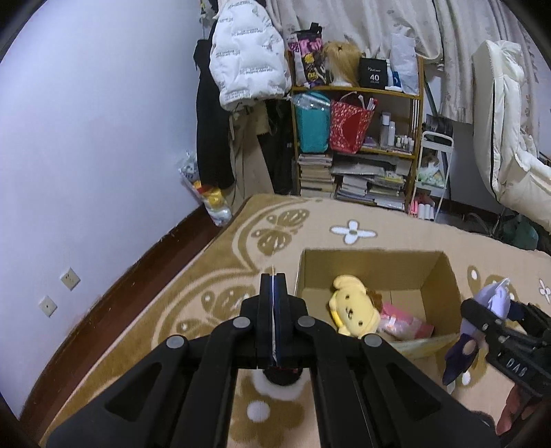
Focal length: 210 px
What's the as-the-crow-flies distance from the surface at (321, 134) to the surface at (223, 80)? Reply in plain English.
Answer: A string stretched from the surface at (321, 134) to the surface at (223, 80) would measure 55.9 cm.
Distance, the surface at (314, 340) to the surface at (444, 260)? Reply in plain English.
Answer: The distance from the surface at (314, 340) to the surface at (444, 260) is 32.6 cm.
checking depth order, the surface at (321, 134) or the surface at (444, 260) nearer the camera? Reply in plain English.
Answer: When the surface at (321, 134) and the surface at (444, 260) are compared by distance to the camera, the closer is the surface at (444, 260).
